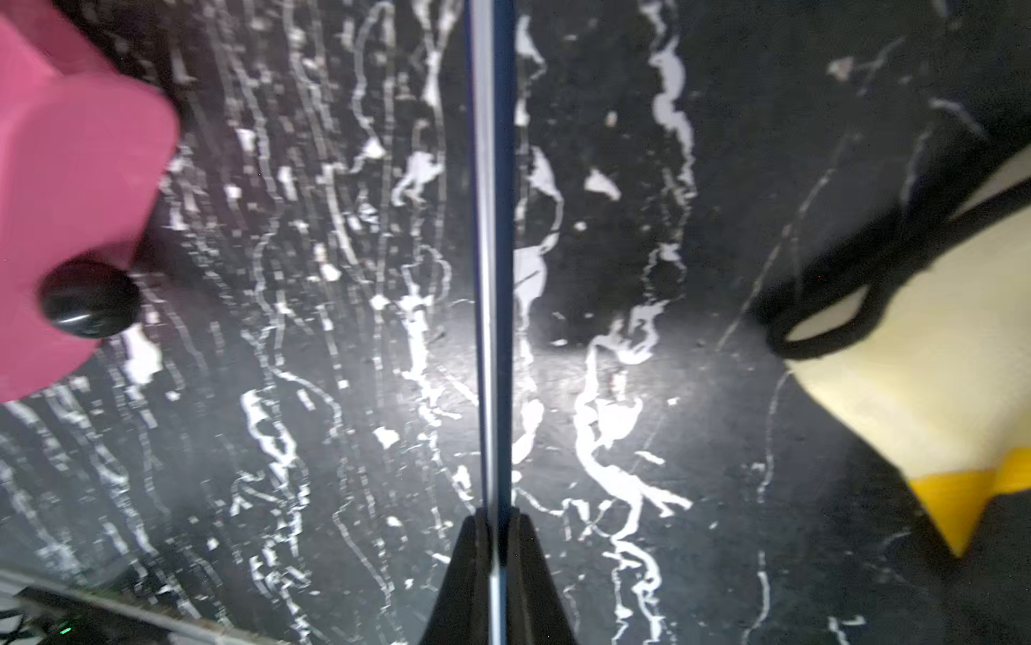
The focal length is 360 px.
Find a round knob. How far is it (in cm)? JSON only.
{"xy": [87, 294], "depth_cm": 14.6}
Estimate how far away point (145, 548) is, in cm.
27.1
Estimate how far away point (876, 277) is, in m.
0.09
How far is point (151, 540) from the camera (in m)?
0.26
